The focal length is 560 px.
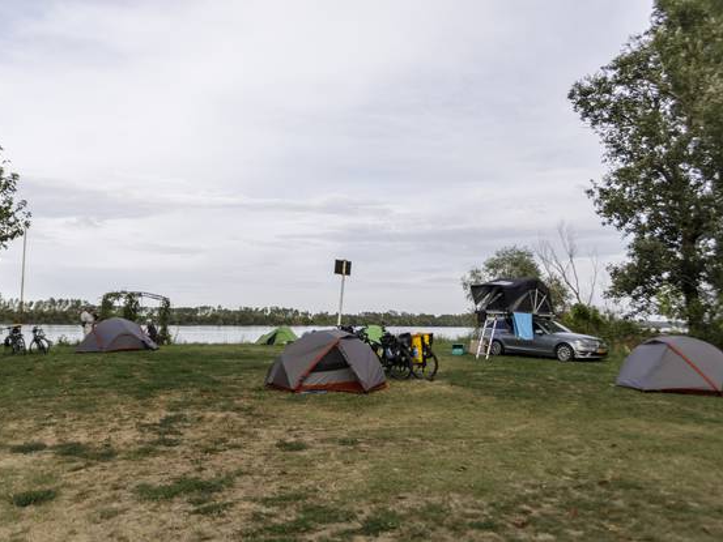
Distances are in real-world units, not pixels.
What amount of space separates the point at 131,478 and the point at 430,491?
3398 mm

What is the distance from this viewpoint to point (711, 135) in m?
22.7

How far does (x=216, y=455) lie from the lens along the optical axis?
7383 millimetres

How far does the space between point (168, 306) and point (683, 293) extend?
27641mm

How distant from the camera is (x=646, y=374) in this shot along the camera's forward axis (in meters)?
13.0

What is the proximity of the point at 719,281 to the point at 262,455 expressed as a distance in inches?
1100

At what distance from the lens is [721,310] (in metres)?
27.1

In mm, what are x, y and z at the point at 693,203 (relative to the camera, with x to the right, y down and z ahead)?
(16476, -3372, 27920)

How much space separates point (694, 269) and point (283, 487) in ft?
96.0

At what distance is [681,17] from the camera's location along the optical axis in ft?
92.3

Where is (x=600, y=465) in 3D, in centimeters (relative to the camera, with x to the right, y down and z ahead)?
(291, 237, 684)

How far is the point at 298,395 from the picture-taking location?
1210 centimetres

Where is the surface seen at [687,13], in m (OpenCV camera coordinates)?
(16.02, -12.68, 27.70)

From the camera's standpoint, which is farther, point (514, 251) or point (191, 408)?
point (514, 251)

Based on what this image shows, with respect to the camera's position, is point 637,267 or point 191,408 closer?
point 191,408

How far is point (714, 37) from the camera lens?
2460 centimetres

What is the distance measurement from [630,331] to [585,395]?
60.1 ft

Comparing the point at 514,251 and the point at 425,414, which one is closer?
the point at 425,414

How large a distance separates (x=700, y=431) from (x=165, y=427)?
853 centimetres

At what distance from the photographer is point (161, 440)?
8.13m

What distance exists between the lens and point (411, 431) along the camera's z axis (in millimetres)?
8804

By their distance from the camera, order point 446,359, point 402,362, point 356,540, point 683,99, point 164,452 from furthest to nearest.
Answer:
point 683,99 → point 446,359 → point 402,362 → point 164,452 → point 356,540

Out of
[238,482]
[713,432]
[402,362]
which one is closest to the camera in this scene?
[238,482]
